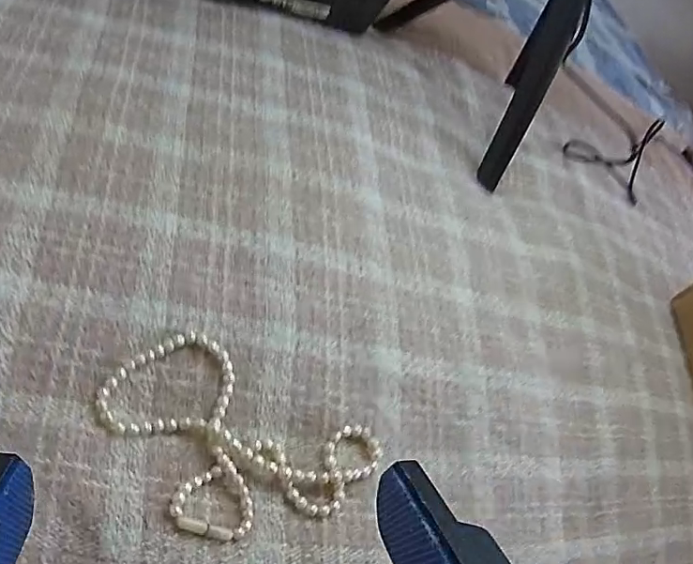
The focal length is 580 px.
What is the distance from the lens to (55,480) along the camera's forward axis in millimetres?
148

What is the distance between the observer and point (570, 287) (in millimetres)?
320

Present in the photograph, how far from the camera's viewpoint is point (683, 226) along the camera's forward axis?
469 millimetres

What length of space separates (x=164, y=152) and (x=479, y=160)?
0.19 m

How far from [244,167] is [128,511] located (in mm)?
149

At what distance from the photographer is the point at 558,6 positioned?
0.943ft

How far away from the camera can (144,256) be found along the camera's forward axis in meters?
0.20

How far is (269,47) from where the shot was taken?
0.30m

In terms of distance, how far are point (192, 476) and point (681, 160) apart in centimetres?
61.3

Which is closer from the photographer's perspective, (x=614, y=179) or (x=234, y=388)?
(x=234, y=388)

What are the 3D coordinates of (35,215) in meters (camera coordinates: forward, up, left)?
(0.184, 0.025, 0.109)

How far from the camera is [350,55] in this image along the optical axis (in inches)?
12.92

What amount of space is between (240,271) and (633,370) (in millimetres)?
246

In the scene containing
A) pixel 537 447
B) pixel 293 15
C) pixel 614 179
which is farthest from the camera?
pixel 614 179

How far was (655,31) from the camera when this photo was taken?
1660mm

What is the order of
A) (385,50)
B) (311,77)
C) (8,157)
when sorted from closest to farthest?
(8,157) < (311,77) < (385,50)

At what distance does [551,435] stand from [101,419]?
0.660 ft

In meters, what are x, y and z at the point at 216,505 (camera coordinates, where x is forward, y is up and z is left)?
(0.171, -0.071, 0.039)

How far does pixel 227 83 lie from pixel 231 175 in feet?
0.20

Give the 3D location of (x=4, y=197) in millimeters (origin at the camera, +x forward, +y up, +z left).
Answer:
(181, 33, 121)

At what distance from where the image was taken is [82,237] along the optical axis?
7.48 inches

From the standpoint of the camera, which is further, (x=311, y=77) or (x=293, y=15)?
(x=293, y=15)

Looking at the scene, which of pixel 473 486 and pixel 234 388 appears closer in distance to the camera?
pixel 234 388
